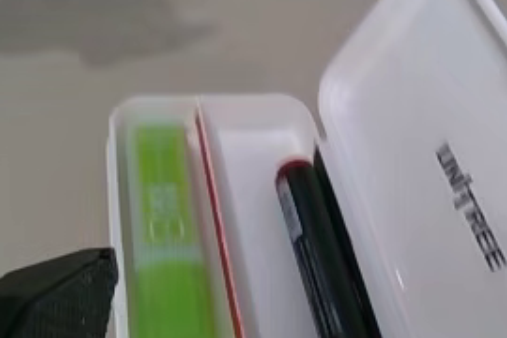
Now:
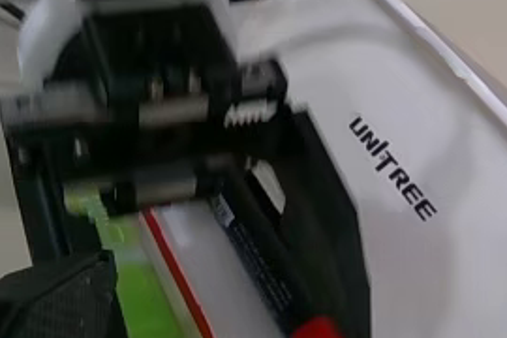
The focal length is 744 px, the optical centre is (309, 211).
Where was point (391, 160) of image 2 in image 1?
[471, 199]
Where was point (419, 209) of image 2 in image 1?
[490, 257]
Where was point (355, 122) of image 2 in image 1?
[443, 152]
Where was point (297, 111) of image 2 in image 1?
moved
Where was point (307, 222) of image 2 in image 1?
moved
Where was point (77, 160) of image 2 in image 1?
moved
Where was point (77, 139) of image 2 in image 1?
moved
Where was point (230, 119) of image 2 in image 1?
moved
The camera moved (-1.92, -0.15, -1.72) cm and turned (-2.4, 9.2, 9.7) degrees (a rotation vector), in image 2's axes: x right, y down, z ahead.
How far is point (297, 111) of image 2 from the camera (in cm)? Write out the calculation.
Same point in image 1: it moved, so can't triangulate
Depth ≈ 22.0 cm
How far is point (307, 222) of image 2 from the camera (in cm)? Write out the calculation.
Same point in image 1: it moved, so can't triangulate
Depth ≈ 21.8 cm
